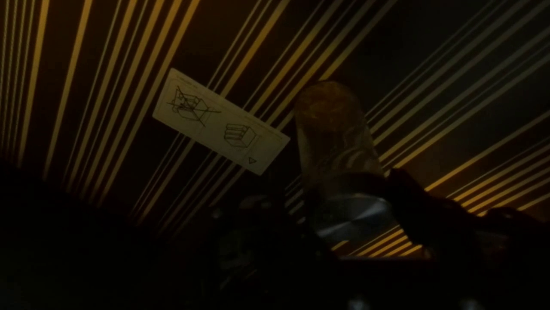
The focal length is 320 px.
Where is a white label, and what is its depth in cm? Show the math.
Position in the image: (194, 110)
Opposite edges: (162, 92), (274, 158)
Span in the image = √((274 - 162)² + (158 - 92)²) = 130 px
Real span ≈ 9.9 cm
Depth = focal length × real span / span in the image = 320 × 9.9 / 130 = 24.4 cm
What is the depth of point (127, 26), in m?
0.206
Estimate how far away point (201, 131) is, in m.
0.252
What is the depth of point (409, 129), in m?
0.222
